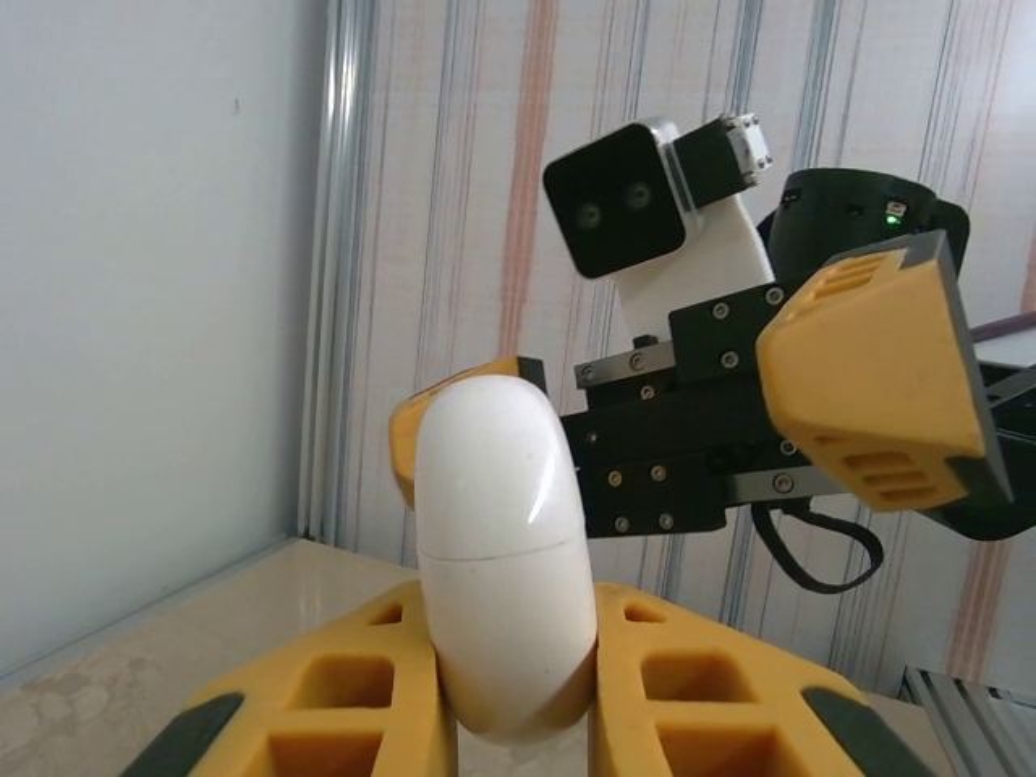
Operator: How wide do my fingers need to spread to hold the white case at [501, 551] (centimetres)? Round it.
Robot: Maybe 2cm.
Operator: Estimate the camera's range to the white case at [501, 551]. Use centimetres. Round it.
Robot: Roughly 7cm from the viewpoint.
